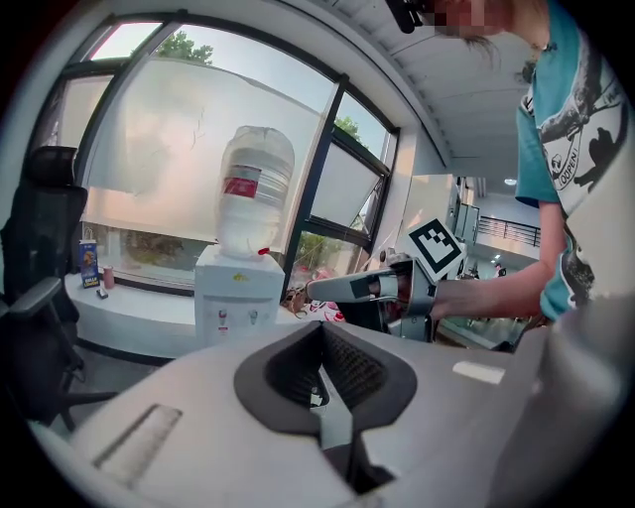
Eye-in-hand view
[request] So how far away from us is the spot at pixel [381, 145] in this picture?
(A) 8 ft (B) 5 ft (C) 3 ft (D) 13 ft
[reply] (B) 5 ft
[request] Is the spot at pixel [257, 131] nearer to the point the photo was taken from than the spot at pixel [316, 207]?
(A) No (B) Yes
[reply] (B) Yes
[request] Out of the spot at pixel [225, 144] and the spot at pixel [349, 192], which one is the farther away?
(A) the spot at pixel [225, 144] (B) the spot at pixel [349, 192]
[reply] (B) the spot at pixel [349, 192]
[request] What distance separates the spot at pixel [400, 142] from the camera?
(A) 5 ft (B) 3 ft
[reply] (A) 5 ft
